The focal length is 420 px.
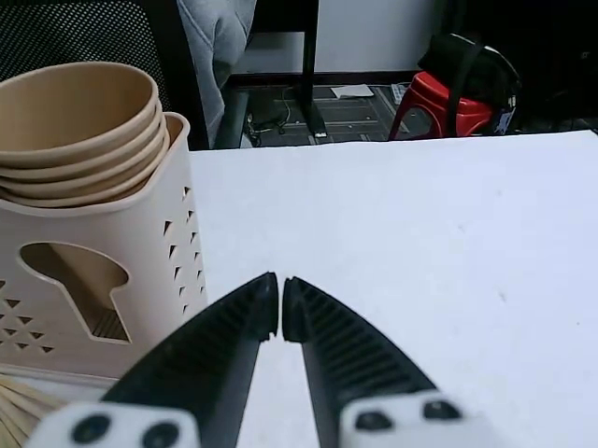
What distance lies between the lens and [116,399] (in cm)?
8.1

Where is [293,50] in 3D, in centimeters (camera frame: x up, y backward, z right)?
(74.4, -181.1, -6.1)

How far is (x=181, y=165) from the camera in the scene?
199 millimetres

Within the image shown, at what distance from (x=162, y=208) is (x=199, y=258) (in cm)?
8.3

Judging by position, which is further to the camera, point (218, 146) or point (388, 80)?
point (388, 80)

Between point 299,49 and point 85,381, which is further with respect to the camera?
point 299,49

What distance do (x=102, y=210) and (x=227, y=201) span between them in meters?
0.240

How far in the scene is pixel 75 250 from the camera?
19.3cm

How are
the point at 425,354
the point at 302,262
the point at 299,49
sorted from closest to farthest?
the point at 425,354
the point at 302,262
the point at 299,49

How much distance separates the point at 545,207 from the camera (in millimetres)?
408

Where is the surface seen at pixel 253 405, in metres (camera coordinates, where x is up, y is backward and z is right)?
(-0.112, -0.260, -0.034)

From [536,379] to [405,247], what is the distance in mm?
135

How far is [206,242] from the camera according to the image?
36.0 centimetres

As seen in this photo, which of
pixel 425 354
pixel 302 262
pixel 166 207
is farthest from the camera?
pixel 302 262

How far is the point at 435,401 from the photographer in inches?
3.11

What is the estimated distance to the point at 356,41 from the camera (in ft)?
5.990

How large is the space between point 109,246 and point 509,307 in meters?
0.283

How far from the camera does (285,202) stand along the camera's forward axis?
1.314 ft

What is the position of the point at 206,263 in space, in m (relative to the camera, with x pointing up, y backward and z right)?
(-0.032, -0.343, -0.082)

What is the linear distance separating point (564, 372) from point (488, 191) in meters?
0.191

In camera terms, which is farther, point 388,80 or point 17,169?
point 388,80

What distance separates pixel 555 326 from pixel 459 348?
7.9 centimetres

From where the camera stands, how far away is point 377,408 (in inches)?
3.07
